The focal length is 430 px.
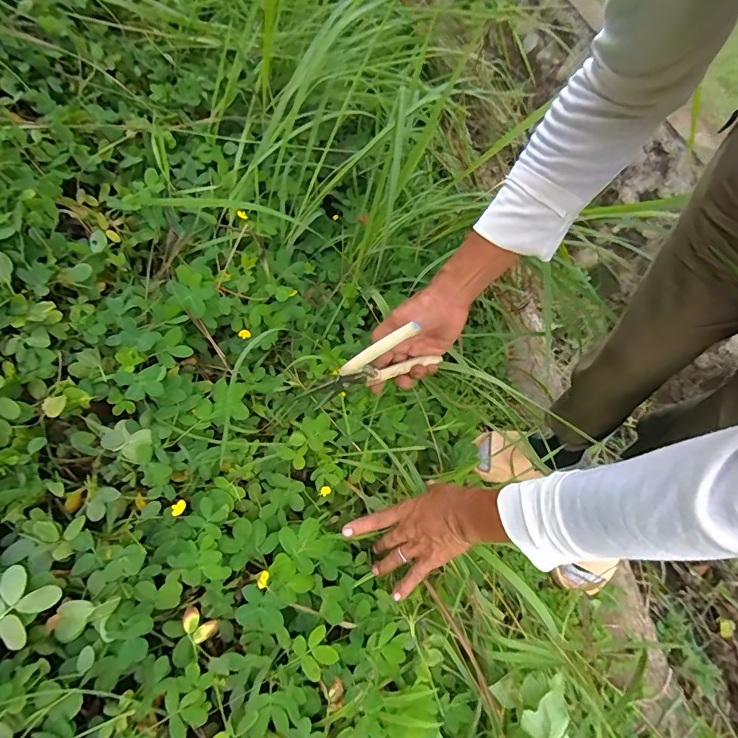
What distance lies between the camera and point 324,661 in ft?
1.357

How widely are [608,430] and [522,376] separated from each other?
30.7 centimetres

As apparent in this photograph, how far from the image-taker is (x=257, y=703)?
1.297 ft

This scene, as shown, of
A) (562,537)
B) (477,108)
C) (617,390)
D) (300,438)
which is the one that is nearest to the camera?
(562,537)

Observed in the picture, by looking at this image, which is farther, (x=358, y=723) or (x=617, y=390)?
(x=617, y=390)

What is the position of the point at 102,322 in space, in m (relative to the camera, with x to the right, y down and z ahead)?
(-0.268, -0.046, 0.438)

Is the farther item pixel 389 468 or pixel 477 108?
pixel 477 108

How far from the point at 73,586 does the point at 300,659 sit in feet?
0.696

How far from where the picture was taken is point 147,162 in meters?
0.562

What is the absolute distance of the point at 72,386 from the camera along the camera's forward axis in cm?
38.9

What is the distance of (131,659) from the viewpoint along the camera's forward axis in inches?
13.66

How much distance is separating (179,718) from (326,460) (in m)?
0.279

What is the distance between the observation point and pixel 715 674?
1375 millimetres

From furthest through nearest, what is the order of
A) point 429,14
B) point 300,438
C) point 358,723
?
1. point 429,14
2. point 300,438
3. point 358,723

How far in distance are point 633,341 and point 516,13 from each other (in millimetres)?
1091

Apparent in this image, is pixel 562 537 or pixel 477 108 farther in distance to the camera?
pixel 477 108

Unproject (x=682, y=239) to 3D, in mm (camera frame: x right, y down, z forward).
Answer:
(362, -150, 501)

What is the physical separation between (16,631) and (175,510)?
14.2 centimetres

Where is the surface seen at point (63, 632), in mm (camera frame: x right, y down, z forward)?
(-247, 213, 351)

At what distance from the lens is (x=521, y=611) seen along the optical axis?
0.775m

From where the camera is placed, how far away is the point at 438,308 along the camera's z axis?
1.510ft

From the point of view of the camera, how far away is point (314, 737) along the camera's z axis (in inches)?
15.14

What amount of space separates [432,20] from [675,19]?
100.1 centimetres
